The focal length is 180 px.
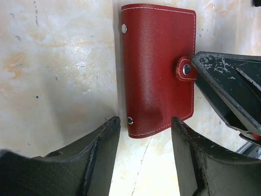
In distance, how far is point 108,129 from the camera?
11.4 centimetres

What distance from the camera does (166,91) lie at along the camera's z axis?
15.6cm

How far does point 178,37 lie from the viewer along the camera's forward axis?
15.3 cm

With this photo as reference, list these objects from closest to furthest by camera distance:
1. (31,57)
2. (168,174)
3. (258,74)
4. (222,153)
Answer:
(222,153), (31,57), (258,74), (168,174)

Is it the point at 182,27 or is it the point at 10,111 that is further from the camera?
the point at 182,27

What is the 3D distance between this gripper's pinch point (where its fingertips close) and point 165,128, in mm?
29

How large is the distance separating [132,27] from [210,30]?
12.3 centimetres

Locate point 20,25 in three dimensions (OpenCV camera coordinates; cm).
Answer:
(-6.3, -4.2, 10.5)

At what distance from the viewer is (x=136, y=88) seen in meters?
0.143

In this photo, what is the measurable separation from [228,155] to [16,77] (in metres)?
0.121

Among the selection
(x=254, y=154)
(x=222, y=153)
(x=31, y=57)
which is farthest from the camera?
(x=254, y=154)

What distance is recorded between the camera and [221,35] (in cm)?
21.9

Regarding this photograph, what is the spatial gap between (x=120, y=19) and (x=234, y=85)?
10.5 centimetres

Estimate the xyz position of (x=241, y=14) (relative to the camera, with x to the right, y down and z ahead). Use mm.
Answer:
(157, -119, 237)

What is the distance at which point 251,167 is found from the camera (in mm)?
40

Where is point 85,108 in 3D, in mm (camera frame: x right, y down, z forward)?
(-34, 8, 138)

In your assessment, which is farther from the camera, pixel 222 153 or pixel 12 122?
pixel 12 122

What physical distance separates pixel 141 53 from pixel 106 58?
0.027 metres

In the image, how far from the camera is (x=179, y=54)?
0.156m

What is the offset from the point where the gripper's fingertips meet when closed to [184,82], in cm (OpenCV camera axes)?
(4.2, -3.4, 1.9)

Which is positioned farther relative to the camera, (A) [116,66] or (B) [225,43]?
(B) [225,43]

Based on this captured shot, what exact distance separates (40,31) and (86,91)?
0.161ft

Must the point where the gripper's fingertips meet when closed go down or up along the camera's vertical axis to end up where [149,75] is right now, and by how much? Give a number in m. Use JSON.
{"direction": "up", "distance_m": 0.037}

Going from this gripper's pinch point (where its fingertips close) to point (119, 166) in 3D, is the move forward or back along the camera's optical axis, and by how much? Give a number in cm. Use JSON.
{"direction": "forward", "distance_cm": 2.0}

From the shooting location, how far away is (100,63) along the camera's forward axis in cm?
13.7

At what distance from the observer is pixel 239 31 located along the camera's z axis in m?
0.242
